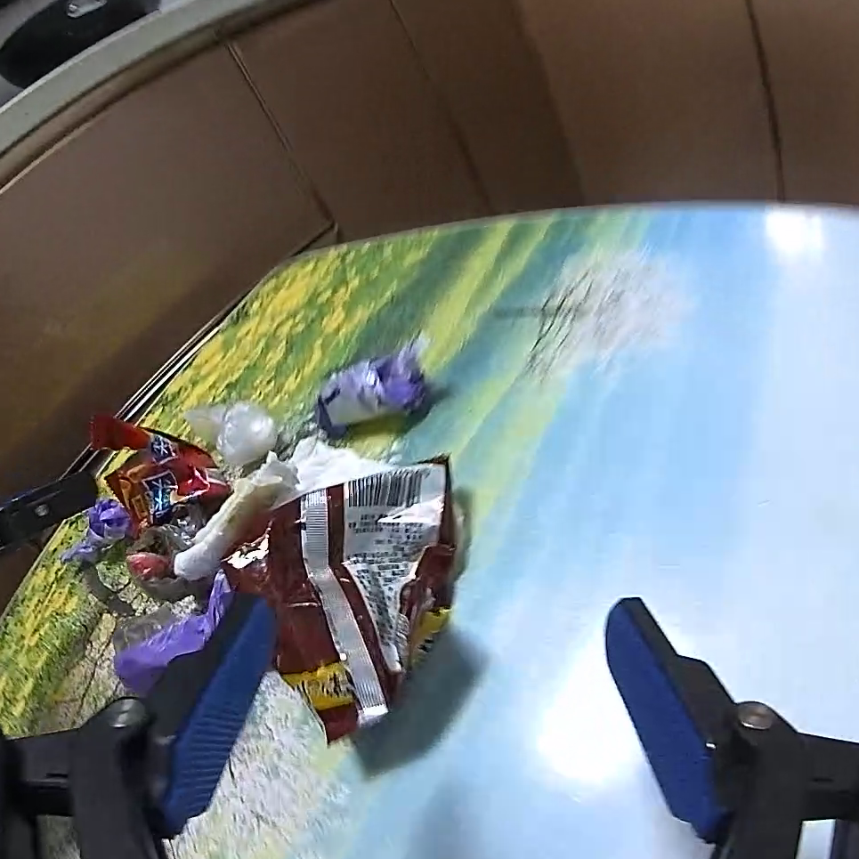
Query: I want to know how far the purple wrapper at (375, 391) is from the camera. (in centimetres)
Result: 27.7 cm
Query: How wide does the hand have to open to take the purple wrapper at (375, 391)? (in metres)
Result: 0.032 m
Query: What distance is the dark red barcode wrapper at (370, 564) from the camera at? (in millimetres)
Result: 207 mm
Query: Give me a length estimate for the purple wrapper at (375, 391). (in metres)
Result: 0.063 m
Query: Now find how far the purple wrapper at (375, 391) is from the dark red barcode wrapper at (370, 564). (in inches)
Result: 4.0 in
